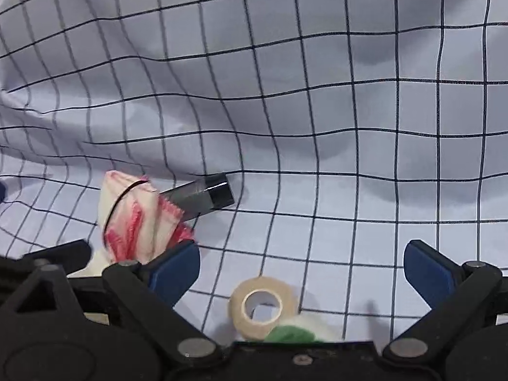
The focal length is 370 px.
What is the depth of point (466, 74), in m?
0.228
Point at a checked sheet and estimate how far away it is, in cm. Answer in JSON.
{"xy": [344, 54], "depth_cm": 25.4}
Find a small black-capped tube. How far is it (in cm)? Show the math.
Pixel: (203, 195)
Endpoints: (194, 181), (206, 214)
Span in pixels = √((206 - 194)² + (214 - 181)²) = 35 px
Real span ≈ 3.1 cm
Distance from the camera = focal length · real span / span in pixels = 370 · 3.1 / 35 = 32.8 cm
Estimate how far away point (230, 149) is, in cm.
31.9
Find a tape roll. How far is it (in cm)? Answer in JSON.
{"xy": [261, 304], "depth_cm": 25.6}
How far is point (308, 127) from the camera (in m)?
0.290
